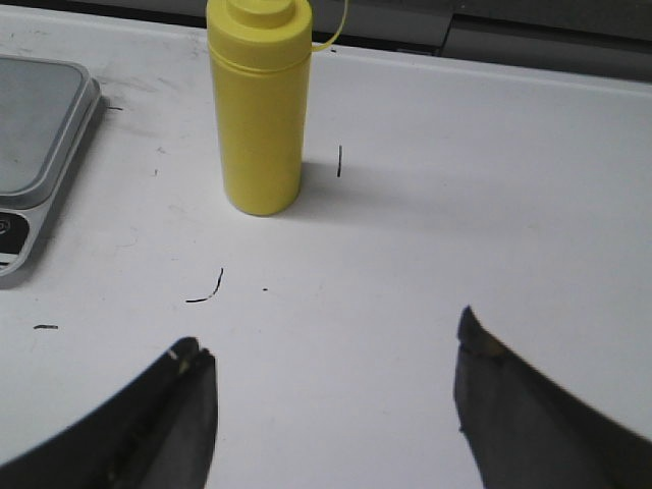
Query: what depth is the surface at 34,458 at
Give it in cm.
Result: 6.8cm.
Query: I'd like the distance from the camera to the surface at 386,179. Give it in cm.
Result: 44.2cm.
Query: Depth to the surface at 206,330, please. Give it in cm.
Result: 34.9cm.
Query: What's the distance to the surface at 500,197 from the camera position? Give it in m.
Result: 0.443m.
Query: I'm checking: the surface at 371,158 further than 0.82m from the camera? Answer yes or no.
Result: No.
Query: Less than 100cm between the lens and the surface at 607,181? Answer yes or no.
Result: Yes.
